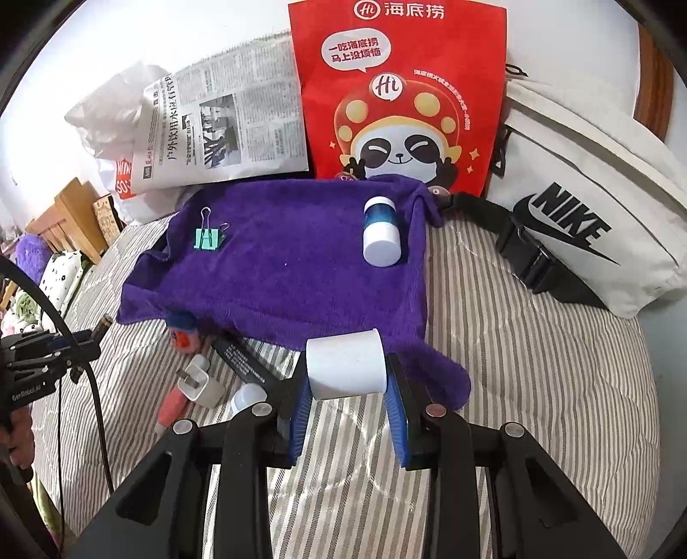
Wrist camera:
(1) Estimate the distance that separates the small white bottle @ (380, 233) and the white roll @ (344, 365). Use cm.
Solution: 15.9
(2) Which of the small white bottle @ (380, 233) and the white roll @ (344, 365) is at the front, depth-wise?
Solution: white roll
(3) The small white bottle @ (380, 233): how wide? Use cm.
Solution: 3.3
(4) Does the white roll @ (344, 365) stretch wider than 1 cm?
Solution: yes
